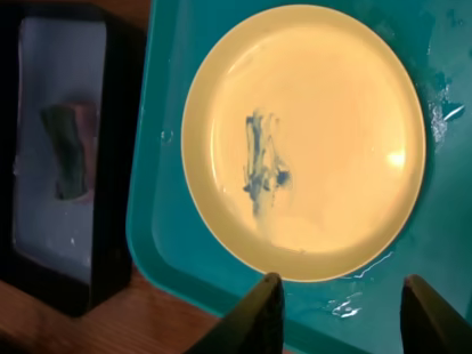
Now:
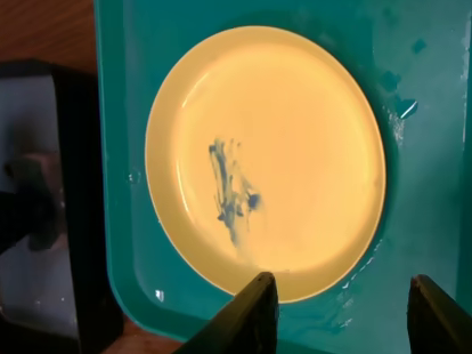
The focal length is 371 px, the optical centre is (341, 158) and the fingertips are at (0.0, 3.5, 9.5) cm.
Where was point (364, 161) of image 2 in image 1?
[402, 155]
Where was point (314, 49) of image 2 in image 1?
[371, 38]
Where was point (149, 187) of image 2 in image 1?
[182, 149]
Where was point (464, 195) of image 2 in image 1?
out of view
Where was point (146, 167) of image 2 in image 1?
[182, 128]
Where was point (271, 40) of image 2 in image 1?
[329, 22]
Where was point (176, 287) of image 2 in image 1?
[190, 248]
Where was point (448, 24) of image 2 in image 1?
out of view
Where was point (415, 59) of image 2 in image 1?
[470, 65]
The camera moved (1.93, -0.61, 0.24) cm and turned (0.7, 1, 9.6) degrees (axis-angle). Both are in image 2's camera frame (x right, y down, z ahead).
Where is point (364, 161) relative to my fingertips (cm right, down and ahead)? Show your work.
Match in image 1: (402, 155)
Lens distortion: small
With the camera's turn undone = (402, 155) rotated by (-0.7, -1, -9.6) degrees = (394, 150)
Parallax in x = 394 - 364 = 30 px
Pixels from centre = 394 - 341 = 53 px
Depth = (focal length * move right - pixels from centre * move ahead) / parallax = (371 * 1.93 - 53 * 0.24) / 30 = (716.03 - 12.72) / 30 = 703.31 / 30 = 23.4 cm
Right of the camera = (x - centre x) * depth / focal length = (364 - 341) * 23.4 / 371 = 1.5 cm
Down from the camera = (y - centre y) * depth / focal length = (161 - 158) * 23.4 / 371 = 0.2 cm
Offset = (right, down, depth) - fingertips = (1.5, 0.2, 23.4) - (0.0, 3.5, 9.5) = (1.5, -3.3, 13.9) cm
Between the fingers? no
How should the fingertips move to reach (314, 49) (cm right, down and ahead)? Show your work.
Match in image 1: (371, 38)
Lens distortion: small
With the camera's turn undone = (371, 38) rotated by (-0.7, -1, -9.6) degrees = (344, 40)
Parallax in x = 344 - 314 = 30 px
Pixels from centre = 344 - 341 = 3 px
Depth = (focal length * move right - pixels from centre * move ahead) / parallax = (371 * 1.93 - 3 * 0.24) / 30 = (716.03 - 0.72) / 30 = 715.31 / 30 = 23.8 cm
Right of the camera = (x - centre x) * depth / focal length = (314 - 341) * 23.8 / 371 = -1.7 cm
Down from the camera = (y - centre y) * depth / focal length = (49 - 158) * 23.8 / 371 = -7.0 cm
Offset = (right, down, depth) - fingertips = (-1.7, -7.0, 23.8) - (0.0, 3.5, 9.5) = (-1.7, -10.5, 14.3) cm
Between the fingers? no
